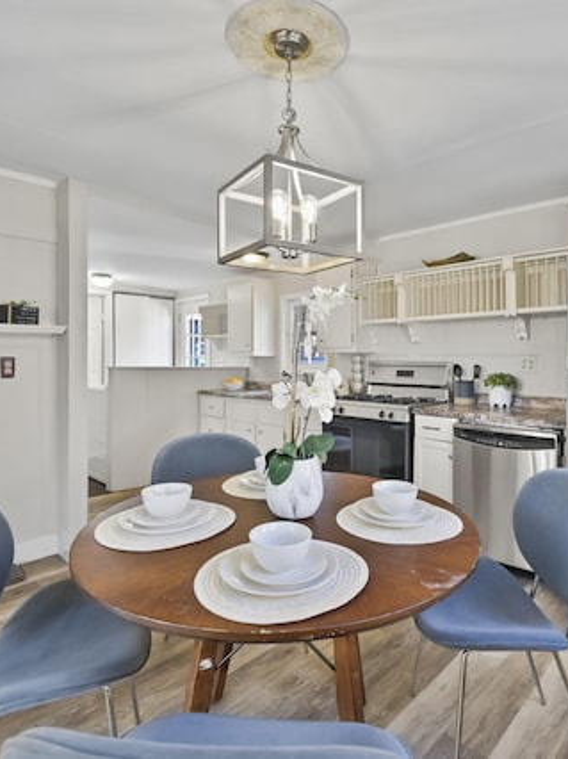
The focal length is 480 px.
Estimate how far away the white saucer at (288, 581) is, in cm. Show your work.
Opposite edges: (217, 570), (332, 571)
Physical size: about 25.1 cm
Size in pixels = sqrt((332 - 217)^2 + (571 - 570)^2) = 115 px
Depth = focal length * physical size / size in pixels = 480 * 25.1 / 115 = 104.8 cm
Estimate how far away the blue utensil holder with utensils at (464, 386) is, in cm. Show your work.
Opposite edges: (459, 363), (459, 405)
Physical size: about 31.2 cm
Size in pixels = 405 - 363 = 42 px
Depth = focal length * physical size / size in pixels = 480 * 31.2 / 42 = 356.6 cm
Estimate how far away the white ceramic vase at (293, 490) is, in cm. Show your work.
Opposite edges: (297, 459), (297, 520)
Physical size: about 18.4 cm
Size in pixels = 520 - 459 = 61 px
Depth = focal length * physical size / size in pixels = 480 * 18.4 / 61 = 144.8 cm
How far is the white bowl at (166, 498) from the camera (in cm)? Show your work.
Opposite edges: (141, 497), (191, 497)
Physical size: about 14.7 cm
Size in pixels = 191 - 141 = 50 px
Depth = focal length * physical size / size in pixels = 480 * 14.7 / 50 = 141.1 cm
